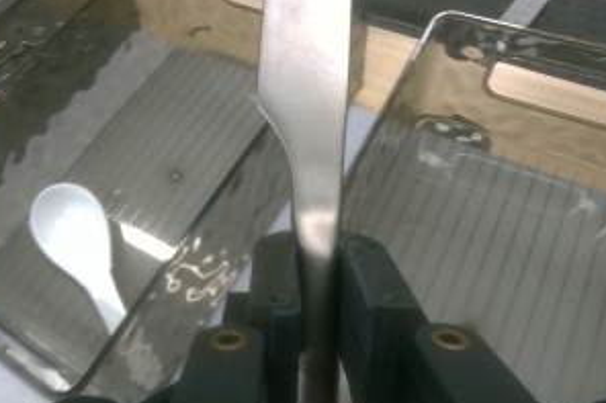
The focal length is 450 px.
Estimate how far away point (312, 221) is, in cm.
9.6
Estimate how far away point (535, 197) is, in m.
0.257
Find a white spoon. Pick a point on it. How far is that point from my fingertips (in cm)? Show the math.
Where the fingertips would meet: at (310, 263), depth ≈ 11.2 cm
White spoon: at (70, 230), depth ≈ 26.4 cm
Ahead = object depth - fingertip depth = 26.4 - 11.2 = 15.2 cm
Right of the fingertips ≈ -13.1 cm
Down from the fingertips ≈ -1.1 cm
Straight-line distance = sqrt(ahead^2 + right^2 + down^2) = sqrt(15.2^2 + (-13.1)^2 + (-1.1)^2) = 20.1 cm
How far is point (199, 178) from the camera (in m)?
0.290
